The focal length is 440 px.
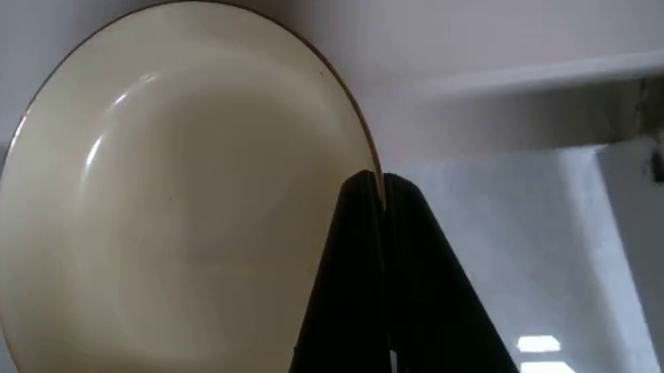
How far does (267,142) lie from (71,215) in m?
0.087

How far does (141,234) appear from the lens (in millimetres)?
185

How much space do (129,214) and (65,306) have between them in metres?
0.043

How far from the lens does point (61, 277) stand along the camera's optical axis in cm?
17.7

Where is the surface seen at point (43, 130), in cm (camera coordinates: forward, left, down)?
(17.7, 11.3, -2.2)

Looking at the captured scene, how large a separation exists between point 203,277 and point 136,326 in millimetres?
32

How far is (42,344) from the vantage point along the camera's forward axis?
6.59 inches

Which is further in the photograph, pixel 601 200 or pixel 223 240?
pixel 601 200

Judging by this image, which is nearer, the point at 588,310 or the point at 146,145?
the point at 146,145

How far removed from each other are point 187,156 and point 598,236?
1.553ft

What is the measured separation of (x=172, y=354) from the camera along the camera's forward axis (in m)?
0.170

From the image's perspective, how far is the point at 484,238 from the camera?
51.5cm

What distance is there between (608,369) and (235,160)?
51.5 cm

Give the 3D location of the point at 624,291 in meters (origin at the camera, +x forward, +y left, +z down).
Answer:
(0.480, -0.330, 0.119)

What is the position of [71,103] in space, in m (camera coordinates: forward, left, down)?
(0.178, 0.102, -0.032)

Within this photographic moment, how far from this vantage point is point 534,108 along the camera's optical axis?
0.377 m

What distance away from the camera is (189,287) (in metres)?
0.179

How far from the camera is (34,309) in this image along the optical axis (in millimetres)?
170

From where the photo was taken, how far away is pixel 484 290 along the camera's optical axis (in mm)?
515

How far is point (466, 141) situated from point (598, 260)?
237 millimetres
